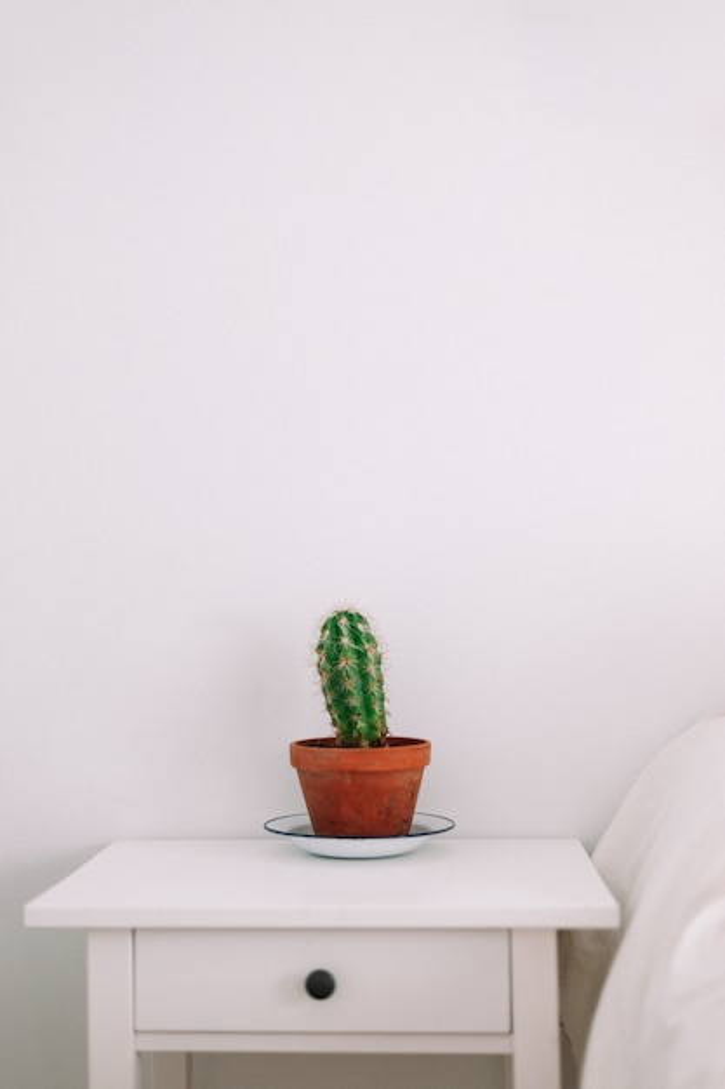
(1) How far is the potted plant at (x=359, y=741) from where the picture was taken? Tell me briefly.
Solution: Somewhere near 1.69 metres.
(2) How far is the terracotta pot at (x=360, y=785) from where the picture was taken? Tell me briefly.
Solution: Somewhere near 1.67 metres.
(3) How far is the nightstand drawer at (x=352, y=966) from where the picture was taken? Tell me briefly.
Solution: Somewhere near 1.55 metres.
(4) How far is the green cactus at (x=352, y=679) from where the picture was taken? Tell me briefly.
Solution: Somewhere near 1.67 metres.
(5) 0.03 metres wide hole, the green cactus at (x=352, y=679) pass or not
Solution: No
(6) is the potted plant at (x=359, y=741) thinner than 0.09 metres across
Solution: No
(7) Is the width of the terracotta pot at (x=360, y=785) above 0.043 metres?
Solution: Yes
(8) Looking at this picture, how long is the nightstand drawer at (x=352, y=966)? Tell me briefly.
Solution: About 0.31 metres.
